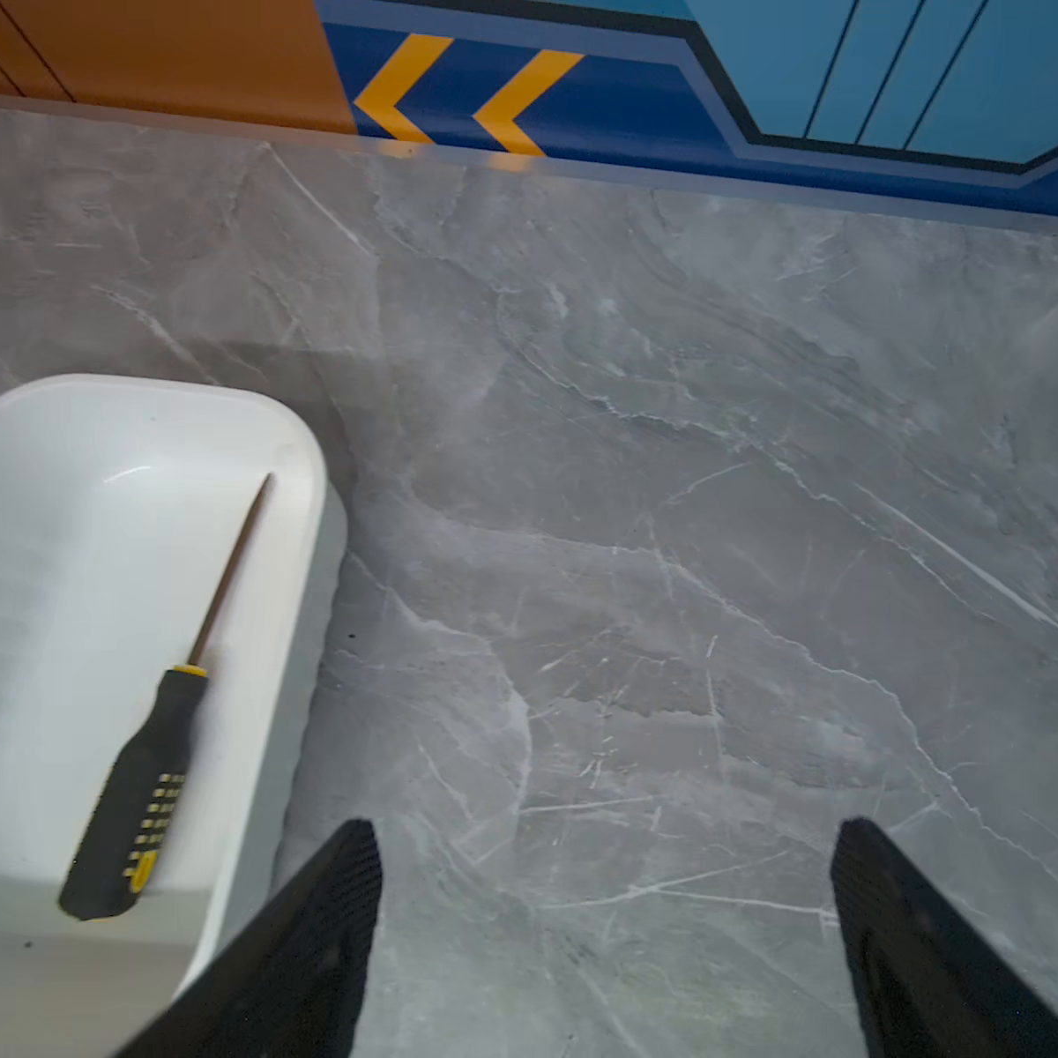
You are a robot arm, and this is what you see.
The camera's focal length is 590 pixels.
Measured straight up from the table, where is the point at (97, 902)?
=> 3.0 cm
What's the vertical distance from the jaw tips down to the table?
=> 21.1 cm
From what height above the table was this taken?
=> 31.6 cm
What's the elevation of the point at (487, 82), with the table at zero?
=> 2.7 cm
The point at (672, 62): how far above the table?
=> 5.2 cm
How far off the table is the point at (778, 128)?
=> 2.0 cm
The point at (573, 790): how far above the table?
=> 0.0 cm
